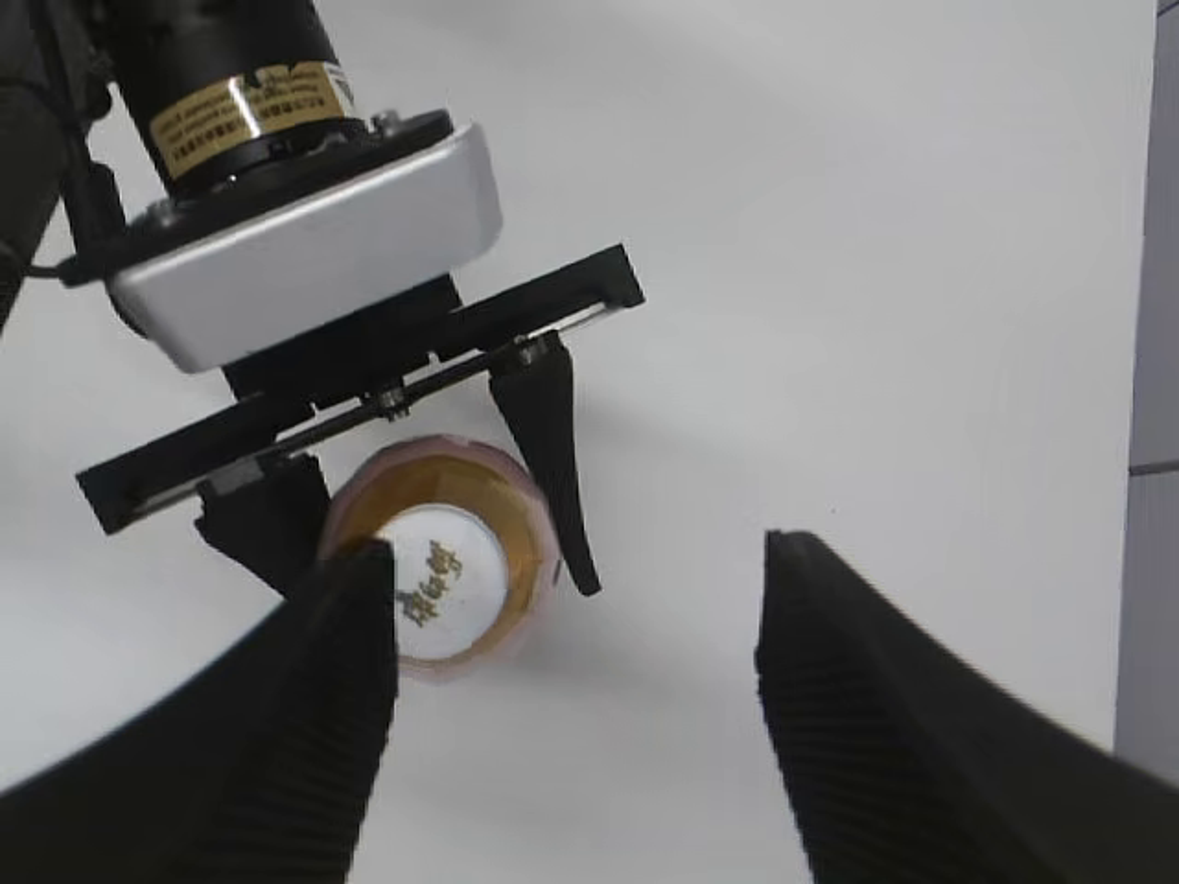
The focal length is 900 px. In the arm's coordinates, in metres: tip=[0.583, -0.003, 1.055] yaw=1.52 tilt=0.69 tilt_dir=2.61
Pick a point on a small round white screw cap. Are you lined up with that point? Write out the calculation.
Small round white screw cap: at (443, 586)
Going straight down, the gripper lands at: (471, 591)
Error right in the picture ≈ -0.005 m
Error up in the picture ≈ 0.001 m
Picture right, in the arm's axes = (cos(yaw), sin(yaw)) = (cos(1.52), sin(1.52)) = (0.051, 0.999)
Picture up, in the arm's axes = (-sin(yaw), cos(yaw)) = (-0.999, 0.051)
Move = error right × picture right + error up × picture up = -0.005 × (0.051, 0.999) + 0.001 × (-0.999, 0.051) = (-0.001, -0.005) m
Goal = tip + move = (0.583, -0.003) + (-0.001, -0.005) = (0.582, -0.008) m
Distance to move = √((-0.001)² + (-0.005)²) = 0.005 m
Lined up (within 0.02 m)? 0.005 < 0.02, so yes
